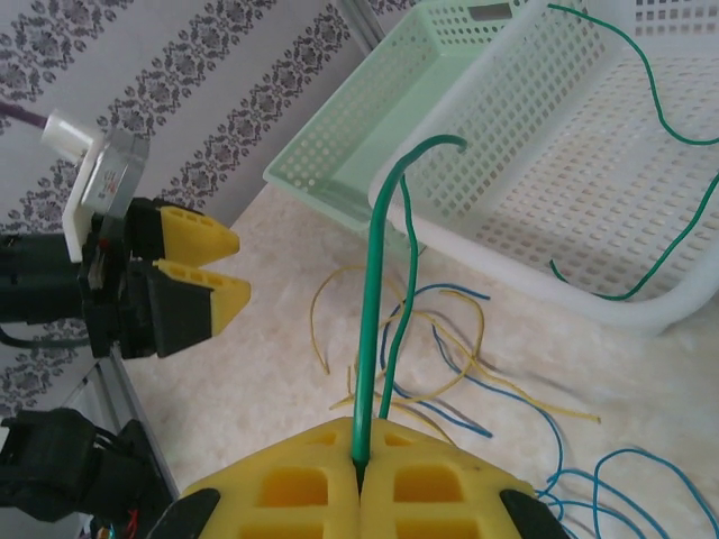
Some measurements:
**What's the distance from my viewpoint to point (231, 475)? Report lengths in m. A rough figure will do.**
0.07

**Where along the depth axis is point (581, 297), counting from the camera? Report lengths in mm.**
228

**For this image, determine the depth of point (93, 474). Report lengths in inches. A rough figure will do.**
17

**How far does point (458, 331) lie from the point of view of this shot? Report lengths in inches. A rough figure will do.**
15

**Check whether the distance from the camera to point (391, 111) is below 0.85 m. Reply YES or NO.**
YES

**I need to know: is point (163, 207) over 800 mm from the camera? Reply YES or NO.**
NO

